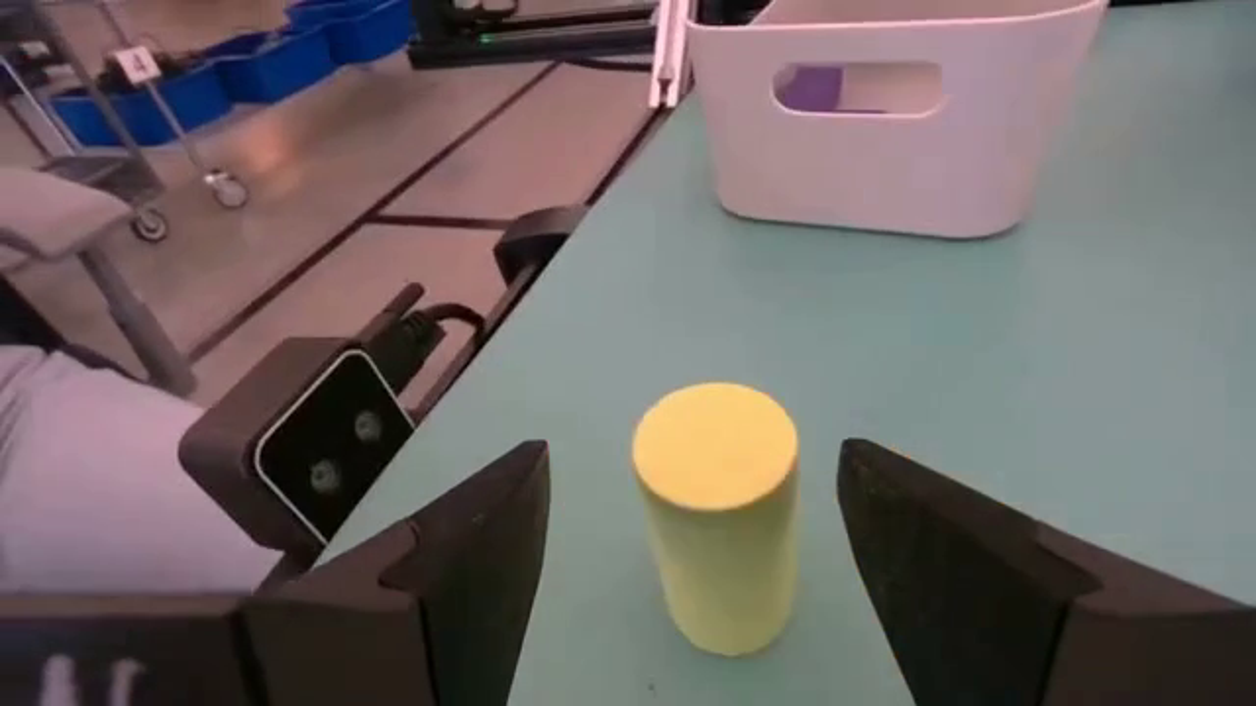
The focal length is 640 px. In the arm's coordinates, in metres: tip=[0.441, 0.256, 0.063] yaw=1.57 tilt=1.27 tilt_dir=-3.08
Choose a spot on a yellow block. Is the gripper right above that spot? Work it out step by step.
Yellow block: pixel (717, 438)
Going straight down, the gripper lands at: (698, 491)
Offset right in the picture ≈ 0.005 m
Offset up in the picture ≈ 0.009 m
Picture right, in the arm's axes = (cos(yaw), sin(yaw)) = (cos(1.57), sin(1.57)) = (0.001, 1.000)
Picture up, in the arm's axes = (-sin(yaw), cos(yaw)) = (-1.000, 0.001)
Move = offset right × picture right + offset up × picture up = 0.005 × (0.001, 1.000) + 0.009 × (-1.000, 0.001) = (-0.009, 0.005) m
Goal = tip + move = (0.441, 0.256) + (-0.009, 0.005) = (0.432, 0.261) m
Distance to move = √((-0.009)² + 0.005²) = 0.010 m
Lined up (within 0.02 m)? 0.010 < 0.02, so yes
